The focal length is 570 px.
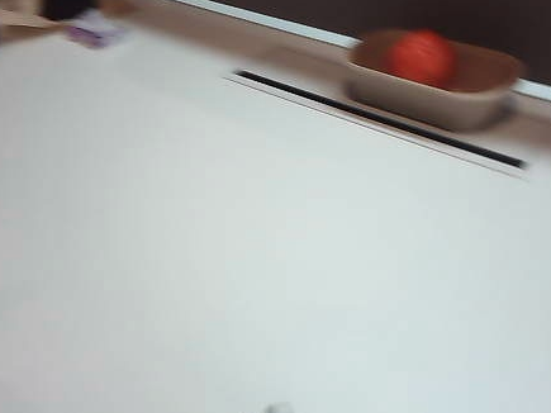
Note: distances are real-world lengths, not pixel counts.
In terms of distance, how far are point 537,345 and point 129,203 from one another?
347 mm

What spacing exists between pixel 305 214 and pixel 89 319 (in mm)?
186

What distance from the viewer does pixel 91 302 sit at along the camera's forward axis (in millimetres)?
424

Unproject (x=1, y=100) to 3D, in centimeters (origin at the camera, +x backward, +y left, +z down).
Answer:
(-69.9, 31.8, -12.3)

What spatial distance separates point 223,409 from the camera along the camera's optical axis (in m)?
0.345

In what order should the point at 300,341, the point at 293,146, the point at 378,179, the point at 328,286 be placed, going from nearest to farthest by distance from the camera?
the point at 300,341 → the point at 328,286 → the point at 378,179 → the point at 293,146

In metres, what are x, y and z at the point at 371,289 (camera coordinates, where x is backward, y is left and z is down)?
(-0.412, -0.069, 0.060)

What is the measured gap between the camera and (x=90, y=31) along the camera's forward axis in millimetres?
827

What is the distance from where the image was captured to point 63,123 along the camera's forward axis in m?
0.643

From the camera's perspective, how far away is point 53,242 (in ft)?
1.579

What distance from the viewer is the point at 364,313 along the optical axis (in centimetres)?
39.5

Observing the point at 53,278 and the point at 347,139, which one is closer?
the point at 53,278

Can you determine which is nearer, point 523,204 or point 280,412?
point 280,412

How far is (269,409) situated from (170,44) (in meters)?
0.593

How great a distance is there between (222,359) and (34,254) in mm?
194

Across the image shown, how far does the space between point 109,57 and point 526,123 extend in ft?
1.736

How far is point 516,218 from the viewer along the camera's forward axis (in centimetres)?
46.3

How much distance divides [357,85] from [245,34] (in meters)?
0.260

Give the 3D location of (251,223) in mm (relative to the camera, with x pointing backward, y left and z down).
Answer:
(-482, 20, 14)

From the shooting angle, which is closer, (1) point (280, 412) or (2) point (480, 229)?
(1) point (280, 412)

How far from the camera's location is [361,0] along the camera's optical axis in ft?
2.273

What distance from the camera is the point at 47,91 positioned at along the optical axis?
2.331 ft

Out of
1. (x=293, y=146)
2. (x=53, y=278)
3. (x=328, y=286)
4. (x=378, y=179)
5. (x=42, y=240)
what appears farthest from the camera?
(x=293, y=146)
